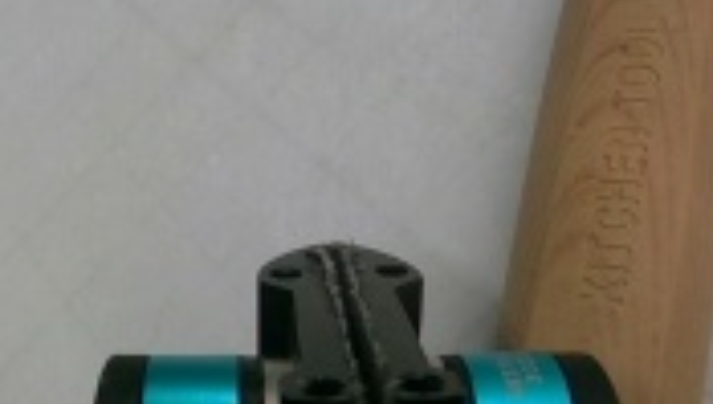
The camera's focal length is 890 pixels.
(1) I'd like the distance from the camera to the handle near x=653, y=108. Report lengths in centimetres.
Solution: 11.0 centimetres.
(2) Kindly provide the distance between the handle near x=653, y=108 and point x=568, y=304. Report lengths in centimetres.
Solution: 2.6 centimetres.
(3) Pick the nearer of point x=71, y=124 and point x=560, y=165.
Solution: Point x=560, y=165.
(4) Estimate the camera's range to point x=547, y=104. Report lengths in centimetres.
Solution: 12.0 centimetres.
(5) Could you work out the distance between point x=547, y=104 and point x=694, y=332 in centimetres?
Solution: 3.5 centimetres.
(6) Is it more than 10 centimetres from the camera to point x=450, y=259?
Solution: Yes.
